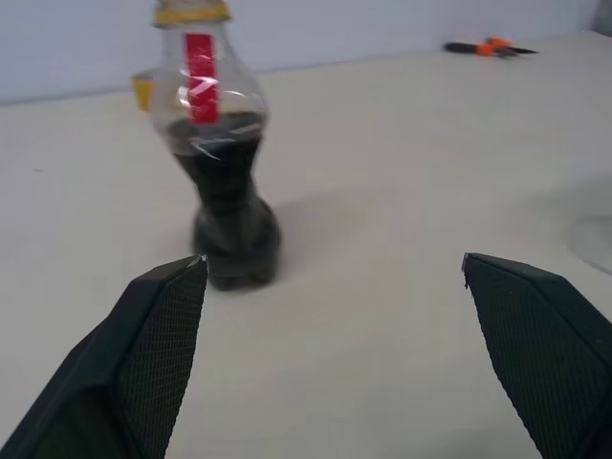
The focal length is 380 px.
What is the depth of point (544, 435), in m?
0.07
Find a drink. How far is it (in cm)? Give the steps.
Pixel: (223, 171)
Edges: (174, 155), (265, 122)
Size in pixels = √((265 - 174)² + (155 - 122)²) = 97 px
Physical size ≈ 4.7 cm
Distance from the camera = focal length · physical size / size in pixels = 380 · 4.7 / 97 = 18.4 cm
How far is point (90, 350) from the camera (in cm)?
6.0
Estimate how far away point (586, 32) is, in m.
0.78
